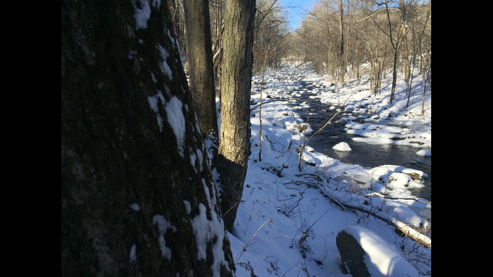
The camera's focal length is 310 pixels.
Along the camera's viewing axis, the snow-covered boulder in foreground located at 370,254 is 311 cm out.
